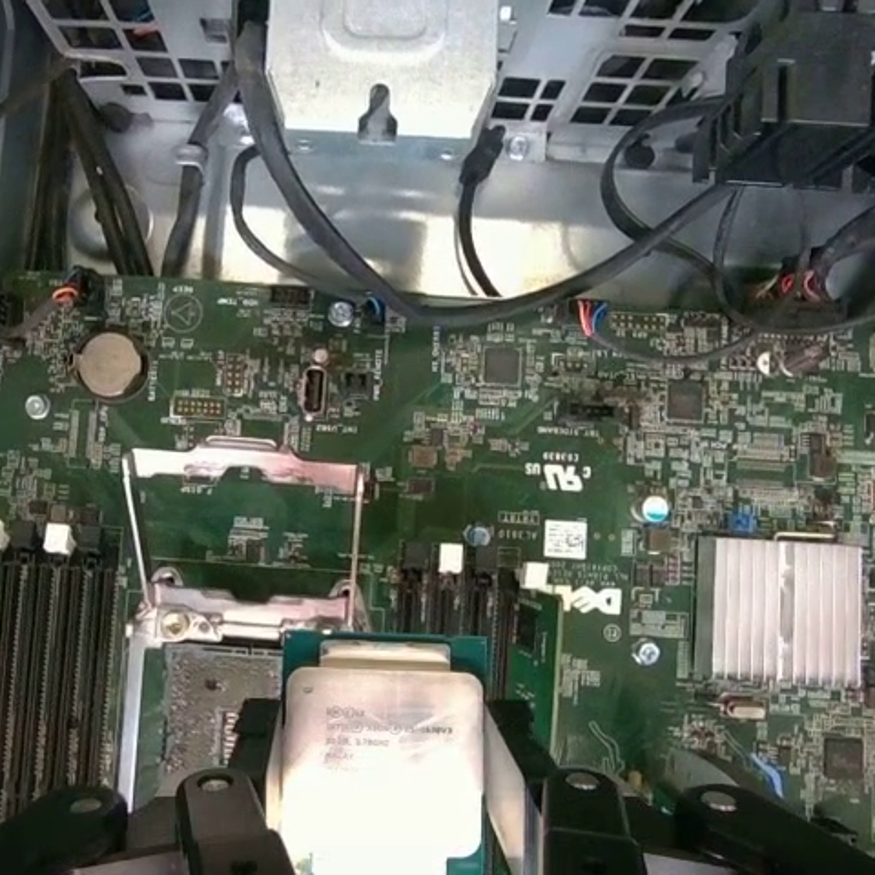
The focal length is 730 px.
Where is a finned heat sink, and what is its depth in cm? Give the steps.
Location: (775, 609)
Edge pixels: (776, 685), (782, 541)
Span in pixels = √((782 - 776)² + (685 - 541)²) = 144 px
Physical span ≈ 4.2 cm
Distance = focal length · physical span / span in pixels = 730 · 4.2 / 144 = 21.3 cm
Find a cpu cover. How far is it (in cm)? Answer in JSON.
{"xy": [243, 465], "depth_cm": 22.7}
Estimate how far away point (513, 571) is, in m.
0.21
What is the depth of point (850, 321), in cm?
22.3
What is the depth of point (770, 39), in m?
0.16
